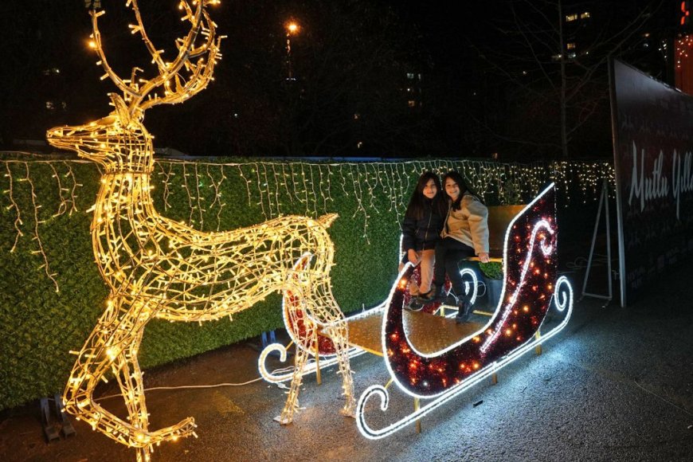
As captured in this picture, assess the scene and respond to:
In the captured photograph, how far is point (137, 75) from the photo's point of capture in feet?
29.7

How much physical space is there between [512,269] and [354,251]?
87.7 inches

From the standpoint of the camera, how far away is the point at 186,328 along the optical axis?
14.8 feet

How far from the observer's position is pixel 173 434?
8.85 feet

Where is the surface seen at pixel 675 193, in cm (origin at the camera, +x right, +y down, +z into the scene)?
(516, -59, 705)

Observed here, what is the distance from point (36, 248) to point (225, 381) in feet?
6.71

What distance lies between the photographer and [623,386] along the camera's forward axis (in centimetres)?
376

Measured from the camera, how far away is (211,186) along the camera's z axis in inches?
180

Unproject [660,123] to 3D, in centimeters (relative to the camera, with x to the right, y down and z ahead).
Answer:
(454, -155, 650)

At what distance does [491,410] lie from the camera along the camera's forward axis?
353 cm

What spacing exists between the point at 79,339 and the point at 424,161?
483 centimetres

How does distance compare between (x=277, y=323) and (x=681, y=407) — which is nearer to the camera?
(x=681, y=407)

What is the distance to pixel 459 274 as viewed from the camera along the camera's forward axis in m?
4.61

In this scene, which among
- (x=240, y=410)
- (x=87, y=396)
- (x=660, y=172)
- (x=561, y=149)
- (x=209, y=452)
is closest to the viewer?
(x=87, y=396)

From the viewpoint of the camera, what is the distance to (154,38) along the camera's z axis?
9.45 meters

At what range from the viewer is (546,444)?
3.05 m

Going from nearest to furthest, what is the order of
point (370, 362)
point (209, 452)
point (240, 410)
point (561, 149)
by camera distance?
point (209, 452), point (240, 410), point (370, 362), point (561, 149)

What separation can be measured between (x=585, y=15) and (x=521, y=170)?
940 cm

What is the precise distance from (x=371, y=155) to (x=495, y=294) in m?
9.37

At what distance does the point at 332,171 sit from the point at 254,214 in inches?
46.3

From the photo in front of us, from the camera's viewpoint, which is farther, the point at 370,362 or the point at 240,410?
the point at 370,362

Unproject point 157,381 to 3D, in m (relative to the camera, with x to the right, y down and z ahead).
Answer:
(-1.92, 1.52, 4.56)

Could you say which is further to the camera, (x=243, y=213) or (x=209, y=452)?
(x=243, y=213)
